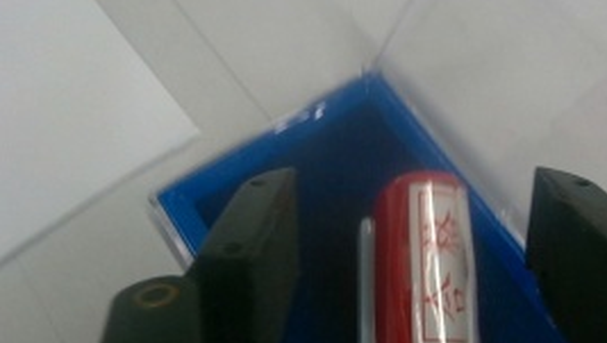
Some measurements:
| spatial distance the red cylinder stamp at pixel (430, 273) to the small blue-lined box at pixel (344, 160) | 6 centimetres |
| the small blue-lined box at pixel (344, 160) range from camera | 16 centimetres |
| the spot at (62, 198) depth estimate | 17 centimetres |
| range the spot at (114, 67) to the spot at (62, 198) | 5 centimetres |
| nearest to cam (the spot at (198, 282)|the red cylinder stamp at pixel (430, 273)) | the spot at (198, 282) |
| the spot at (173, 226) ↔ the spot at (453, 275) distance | 8 centimetres |
